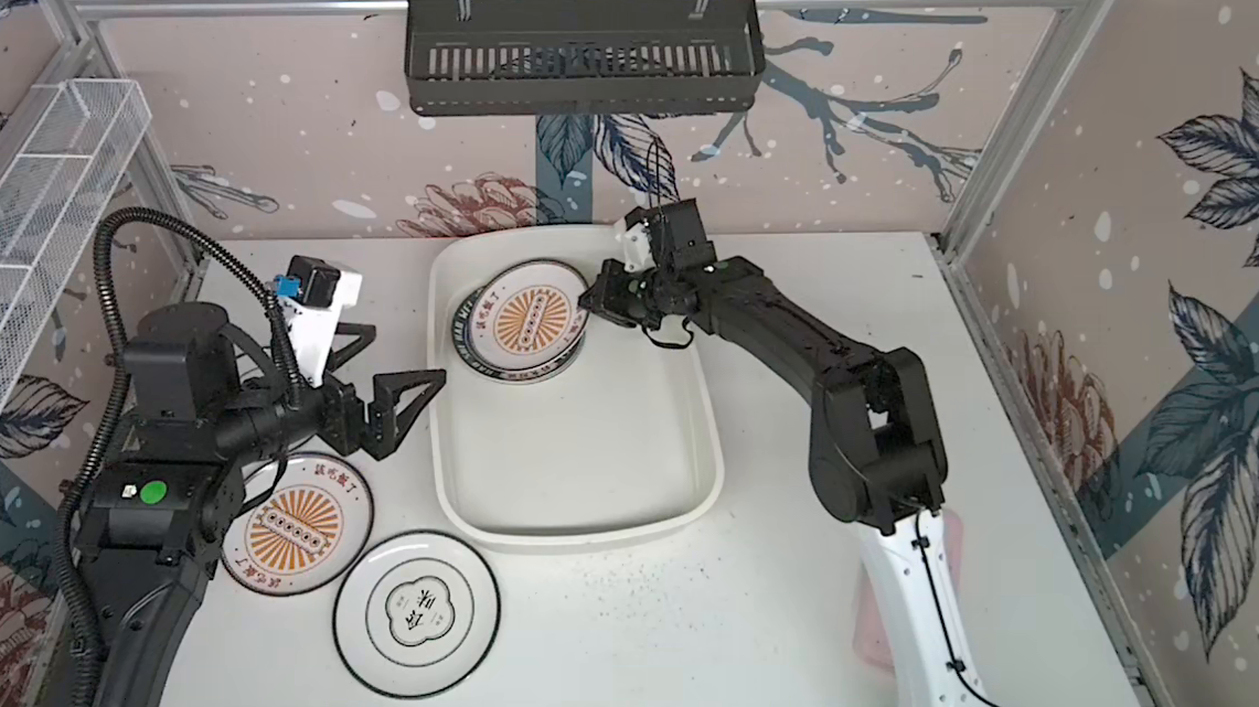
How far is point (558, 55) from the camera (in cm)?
107.8
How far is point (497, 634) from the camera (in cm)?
84.9
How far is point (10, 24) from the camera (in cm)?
87.9
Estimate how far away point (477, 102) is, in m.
0.93
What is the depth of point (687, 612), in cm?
88.1
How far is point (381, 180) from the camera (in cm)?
118.7
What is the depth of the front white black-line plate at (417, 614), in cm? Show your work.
Endpoints: (358, 555), (476, 673)
Actual size ~ 18.3 cm
Size in the image = sqrt((476 - 358)**2 + (673 - 555)**2) = 167 px
Focal length ~ 800 px
Depth = focal length * actual size / size in the image = 800 * 18.3 / 167 = 87.7 cm
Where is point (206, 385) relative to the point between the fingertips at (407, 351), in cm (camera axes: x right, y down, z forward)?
-10.9, 1.5, -16.0
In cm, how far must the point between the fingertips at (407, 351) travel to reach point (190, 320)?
20.1
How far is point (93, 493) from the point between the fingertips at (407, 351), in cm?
27.0
